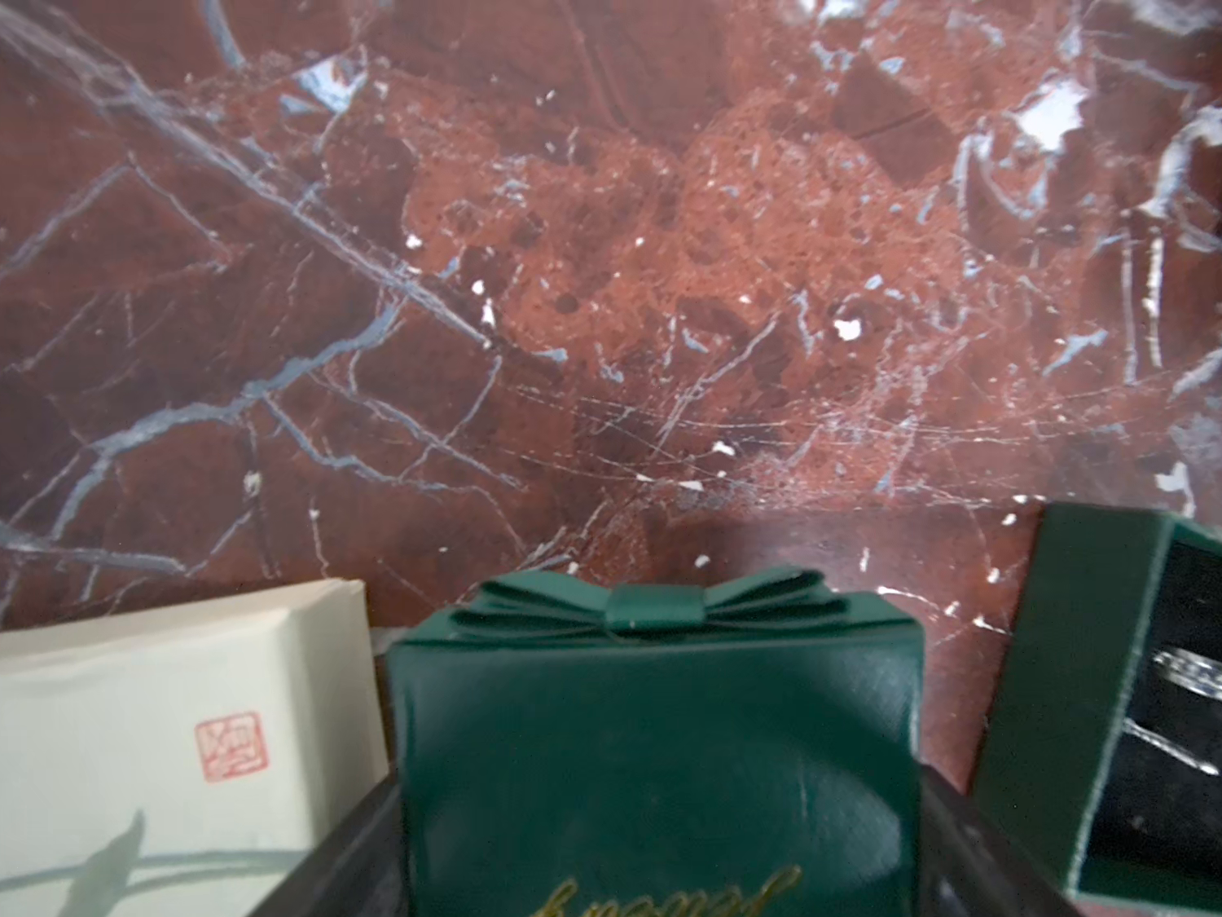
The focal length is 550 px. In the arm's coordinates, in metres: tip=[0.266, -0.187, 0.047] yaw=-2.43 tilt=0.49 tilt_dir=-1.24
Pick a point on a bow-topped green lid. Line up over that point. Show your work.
Bow-topped green lid: pixel (657, 720)
Where the gripper would land: (674, 798)
Error right in the image: about -0.004 m
Error up in the image: about 0.020 m
Image right, in the arm's axes = (cos(yaw), sin(yaw)) = (cos(-2.43), sin(-2.43)) = (-0.757, -0.653)
Image up, in the arm's axes = (-sin(yaw), cos(yaw)) = (0.653, -0.757)
Move = error right * image right + error up * image up = -0.004 * (-0.757, -0.653) + 0.020 * (0.653, -0.757) = (0.016, -0.013) m
New position = tip + move = (0.266, -0.187) + (0.016, -0.013) = (0.282, -0.200) m
Length of the move = sqrt(0.016^2 + (-0.013)^2) = 0.021 m
Lined up before the move (within 0.02 m)? 0.021 >= 0.02, so no
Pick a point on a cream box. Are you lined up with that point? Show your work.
Cream box: pixel (109, 746)
Where the gripper would land: (674, 798)
Error right in the image: about -0.083 m
Error up in the image: about 0.016 m
Image right, in the arm's axes = (cos(yaw), sin(yaw)) = (cos(-2.43), sin(-2.43)) = (-0.757, -0.653)
Image up, in the arm's axes = (-sin(yaw), cos(yaw)) = (0.653, -0.757)
Move = error right * image right + error up * image up = -0.083 * (-0.757, -0.653) + 0.016 * (0.653, -0.757) = (0.073, 0.042) m
New position = tip + move = (0.266, -0.187) + (0.073, 0.042) = (0.339, -0.145) m
Length of the move = sqrt(0.073^2 + 0.042^2) = 0.084 m
Lined up (within 0.02 m)? 0.084 >= 0.02, so no
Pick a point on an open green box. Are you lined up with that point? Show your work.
Open green box: pixel (1072, 677)
Where the gripper would land: (674, 798)
Error right in the image: about 0.102 m
Error up in the image: about 0.007 m
Image right, in the arm's axes = (cos(yaw), sin(yaw)) = (cos(-2.43), sin(-2.43)) = (-0.757, -0.653)
Image up, in the arm's axes = (-sin(yaw), cos(yaw)) = (0.653, -0.757)
Move = error right * image right + error up * image up = 0.102 * (-0.757, -0.653) + 0.007 * (0.653, -0.757) = (-0.073, -0.072) m
New position = tip + move = (0.266, -0.187) + (-0.073, -0.072) = (0.193, -0.259) m
Length of the move = sqrt((-0.073)^2 + (-0.072)^2) = 0.103 m
Lined up (within 0.02 m)? 0.103 >= 0.02, so no
